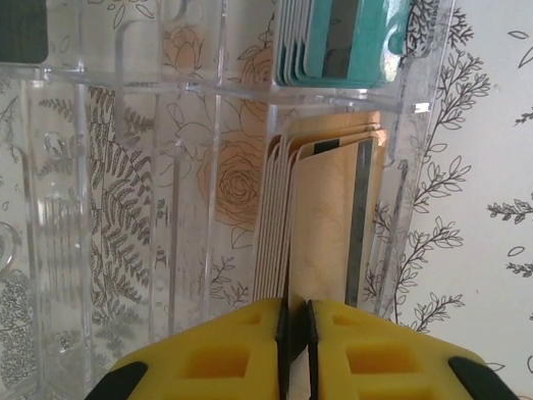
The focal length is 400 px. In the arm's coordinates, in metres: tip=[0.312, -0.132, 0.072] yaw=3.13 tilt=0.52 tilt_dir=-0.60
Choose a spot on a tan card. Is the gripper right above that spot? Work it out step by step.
Tan card: pixel (322, 221)
Going straight down, the gripper lands at: (297, 317)
Gap right in the picture ≈ 0.002 m
Gap up in the picture ≈ 0.020 m
Picture right, in the arm's axes = (cos(yaw), sin(yaw)) = (cos(3.13), sin(3.13)) = (-1.000, 0.012)
Picture up, in the arm's axes = (-sin(yaw), cos(yaw)) = (-0.012, -1.000)
Move = gap right × picture right + gap up × picture up = 0.002 × (-1.000, 0.012) + 0.020 × (-0.012, -1.000) = (-0.002, -0.020) m
Target = tip + move = (0.312, -0.132) + (-0.002, -0.020) = (0.310, -0.152) m
Length of the move = √((-0.002)² + (-0.020)²) = 0.02010 m
Lined up (within 0.02 m)? 0.02010 ≥ 0.02, so no
